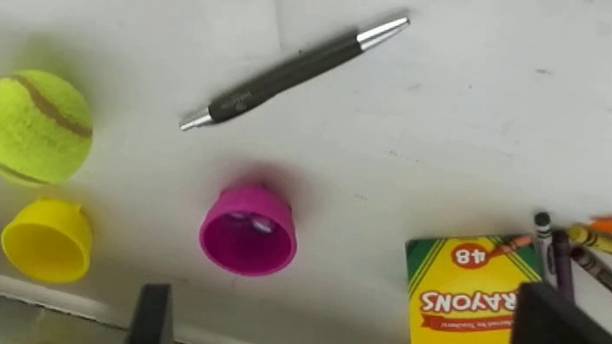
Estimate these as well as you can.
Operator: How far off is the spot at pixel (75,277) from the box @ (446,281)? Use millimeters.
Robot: Best guess: 237 mm.
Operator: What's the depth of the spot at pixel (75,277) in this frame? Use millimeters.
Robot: Somewhere near 409 mm.
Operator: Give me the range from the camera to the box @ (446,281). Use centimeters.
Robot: About 38.3 cm.
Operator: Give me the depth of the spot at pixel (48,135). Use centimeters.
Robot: Approximately 31.1 cm.
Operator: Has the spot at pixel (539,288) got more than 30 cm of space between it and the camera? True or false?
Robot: false
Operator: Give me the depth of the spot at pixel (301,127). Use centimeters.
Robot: It's 36.2 cm away.
